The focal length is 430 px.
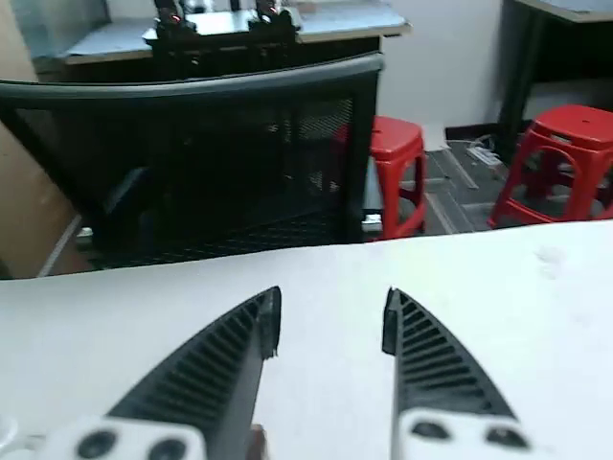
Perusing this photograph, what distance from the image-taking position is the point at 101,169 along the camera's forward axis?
0.57 metres

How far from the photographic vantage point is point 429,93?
210.2cm

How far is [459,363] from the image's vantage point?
9.3cm

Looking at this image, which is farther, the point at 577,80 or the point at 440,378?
the point at 577,80

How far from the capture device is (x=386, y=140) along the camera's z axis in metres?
1.35

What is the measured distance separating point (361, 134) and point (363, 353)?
26.3cm

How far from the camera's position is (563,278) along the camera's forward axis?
17.09 inches

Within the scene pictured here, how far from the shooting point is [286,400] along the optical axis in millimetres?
348

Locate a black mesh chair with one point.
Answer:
(192,163)

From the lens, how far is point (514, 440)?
7.2cm

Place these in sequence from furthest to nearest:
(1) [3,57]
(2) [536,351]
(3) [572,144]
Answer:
(3) [572,144] > (1) [3,57] > (2) [536,351]

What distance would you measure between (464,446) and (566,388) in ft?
1.09

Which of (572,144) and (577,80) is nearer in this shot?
(572,144)

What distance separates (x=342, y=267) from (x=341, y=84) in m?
0.19

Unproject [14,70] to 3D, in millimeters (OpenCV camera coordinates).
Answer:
(-745, -398, 1069)

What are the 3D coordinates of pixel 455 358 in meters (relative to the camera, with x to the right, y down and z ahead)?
(0.031, 0.028, 0.094)

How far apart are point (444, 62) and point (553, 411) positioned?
1.97 metres

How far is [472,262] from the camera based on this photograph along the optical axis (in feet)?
1.51
